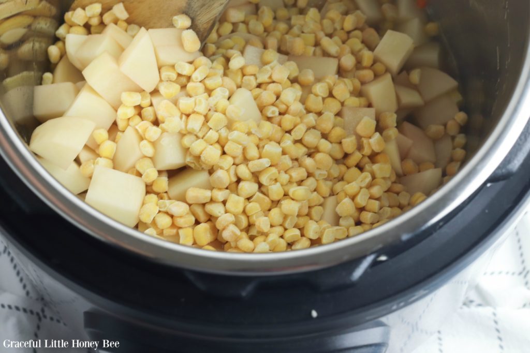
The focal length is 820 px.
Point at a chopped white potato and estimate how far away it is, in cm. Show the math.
Location: (61, 139)
Edge pixels: (33, 151), (94, 125)
Size in the image = √((94 − 33)² + (151 − 125)²) = 66 px
Actual size ≈ 2.9 cm
Distance from the camera = focal length × actual size / size in the image = 820 × 2.9 / 66 = 36.0 cm
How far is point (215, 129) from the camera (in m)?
0.380
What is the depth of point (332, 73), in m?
0.411
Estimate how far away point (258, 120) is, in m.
0.394
